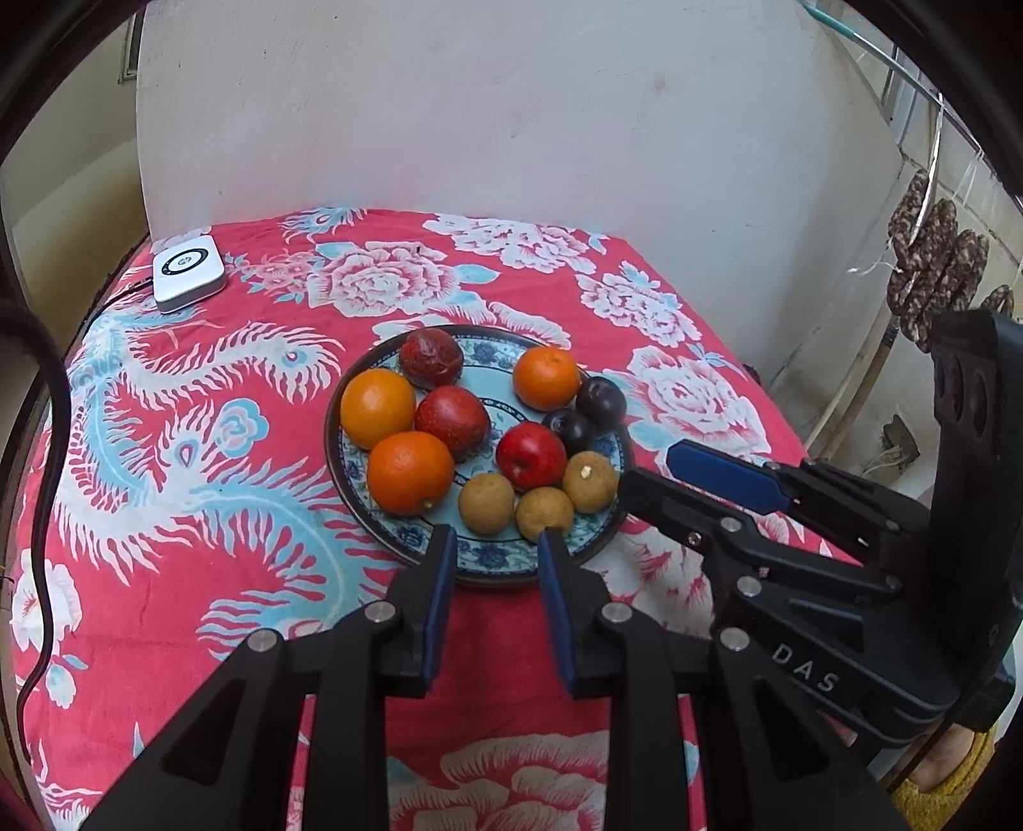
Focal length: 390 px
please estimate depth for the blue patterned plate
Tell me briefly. The blue patterned plate sits 15.0 centimetres from the camera.
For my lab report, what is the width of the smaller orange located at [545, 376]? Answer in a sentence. The real width of the smaller orange located at [545, 376] is roughly 3.4 centimetres.
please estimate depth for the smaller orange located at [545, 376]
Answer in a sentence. Relative to the camera, the smaller orange located at [545, 376] sits at a depth of 19.1 centimetres.
